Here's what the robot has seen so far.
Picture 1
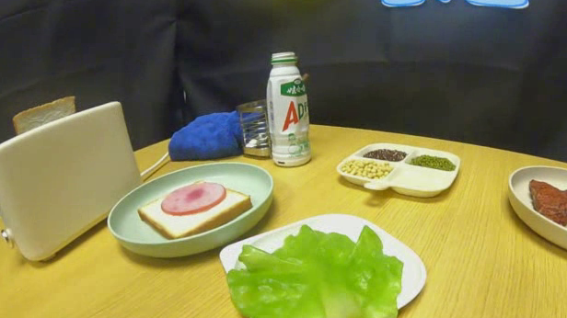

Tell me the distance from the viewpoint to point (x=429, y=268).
21.3 cm.
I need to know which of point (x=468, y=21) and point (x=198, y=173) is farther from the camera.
Point (x=468, y=21).
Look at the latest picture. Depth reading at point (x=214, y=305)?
20.4 cm.
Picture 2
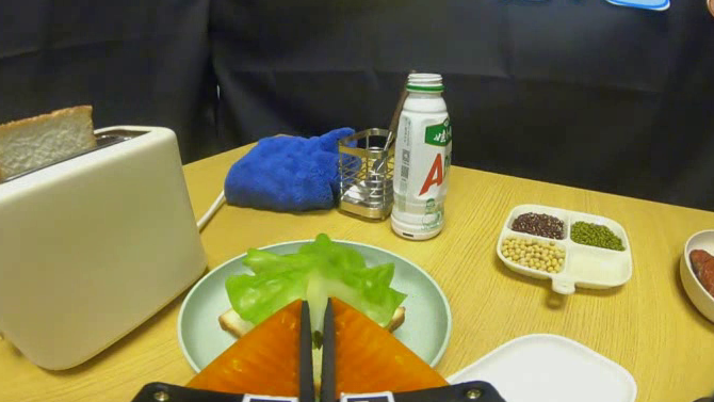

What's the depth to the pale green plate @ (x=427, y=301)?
27.8 cm.
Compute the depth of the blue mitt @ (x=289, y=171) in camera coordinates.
45.8 cm.
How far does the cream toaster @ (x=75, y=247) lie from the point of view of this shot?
17.5 cm.
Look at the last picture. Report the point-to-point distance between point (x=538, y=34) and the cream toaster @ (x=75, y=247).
72.7 cm.
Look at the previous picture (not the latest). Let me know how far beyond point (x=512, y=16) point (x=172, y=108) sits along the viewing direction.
76.0 cm.
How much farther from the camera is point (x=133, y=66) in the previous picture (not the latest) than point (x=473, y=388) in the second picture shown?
94.0 cm.
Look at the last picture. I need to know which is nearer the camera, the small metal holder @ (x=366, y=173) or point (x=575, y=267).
Point (x=575, y=267).
